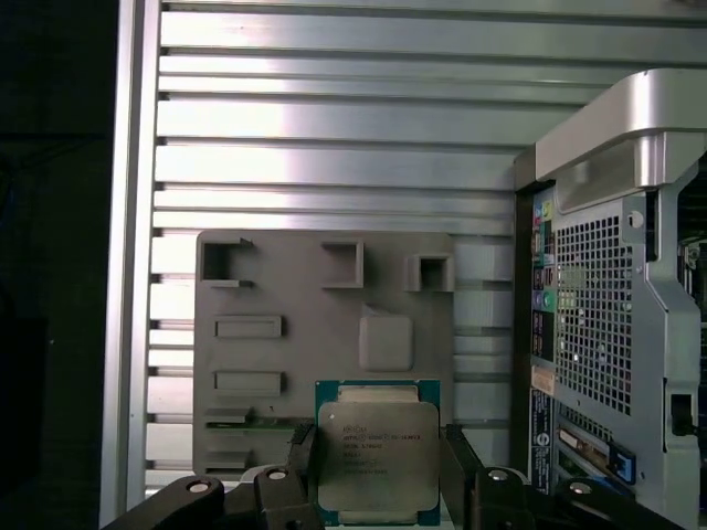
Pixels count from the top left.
Prompt: farther from camera: the fixture located at x=320, y=330 than the cpu located at x=377, y=459?
Response: Yes.

Prompt: Please tell me the depth of point x=149, y=237 as seen from the camera.
Response: 37.5 cm.

Prompt: camera to point x=197, y=421 distance pls
Response: 36.4 cm.

